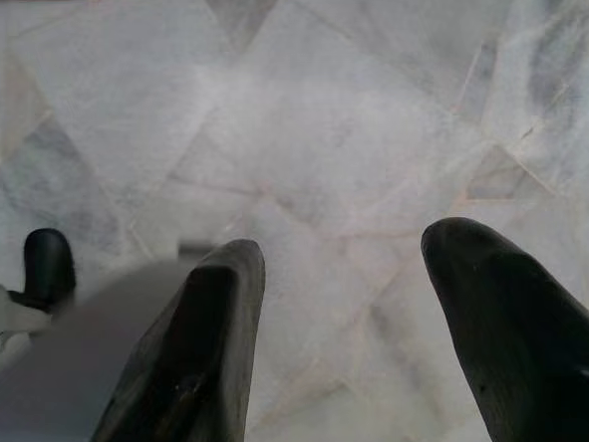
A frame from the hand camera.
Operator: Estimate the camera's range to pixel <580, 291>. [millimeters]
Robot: 719 millimeters
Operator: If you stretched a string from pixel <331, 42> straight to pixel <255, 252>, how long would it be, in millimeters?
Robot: 598 millimeters
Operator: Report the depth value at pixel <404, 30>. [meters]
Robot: 0.629 meters
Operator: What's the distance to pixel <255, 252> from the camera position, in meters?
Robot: 0.100 meters
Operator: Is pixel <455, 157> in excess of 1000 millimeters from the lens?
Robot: No
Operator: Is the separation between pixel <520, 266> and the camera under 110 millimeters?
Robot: Yes
